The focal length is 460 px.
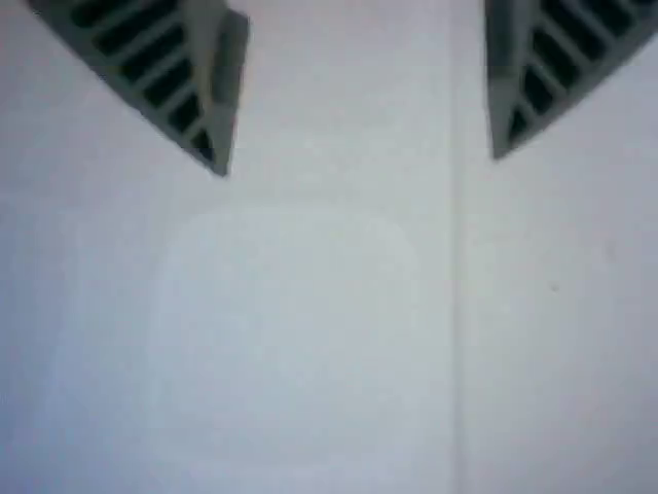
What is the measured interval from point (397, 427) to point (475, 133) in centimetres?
15.0

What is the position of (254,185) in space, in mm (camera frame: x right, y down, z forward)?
(-34, -28, 211)

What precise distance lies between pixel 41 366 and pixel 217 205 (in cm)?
12.8

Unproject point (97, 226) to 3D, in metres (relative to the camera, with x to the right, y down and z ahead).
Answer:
(-0.109, -0.010, 0.219)

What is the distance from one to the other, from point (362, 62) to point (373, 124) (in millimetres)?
26

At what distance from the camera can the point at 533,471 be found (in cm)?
24.3

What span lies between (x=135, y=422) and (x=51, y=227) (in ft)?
0.35

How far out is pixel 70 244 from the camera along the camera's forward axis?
22.2 cm

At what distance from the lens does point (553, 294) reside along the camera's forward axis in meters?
0.22

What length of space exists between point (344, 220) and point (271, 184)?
0.04 meters

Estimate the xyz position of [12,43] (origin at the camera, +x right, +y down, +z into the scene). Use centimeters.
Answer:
(-13.6, -8.8, 20.0)

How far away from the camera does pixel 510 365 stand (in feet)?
0.75

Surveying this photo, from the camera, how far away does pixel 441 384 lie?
0.762ft

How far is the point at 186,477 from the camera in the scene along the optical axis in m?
0.25

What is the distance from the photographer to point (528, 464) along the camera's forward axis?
24.2 cm

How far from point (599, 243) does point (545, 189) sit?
36mm

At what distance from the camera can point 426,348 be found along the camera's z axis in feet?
0.75

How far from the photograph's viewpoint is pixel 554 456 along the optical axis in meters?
0.24
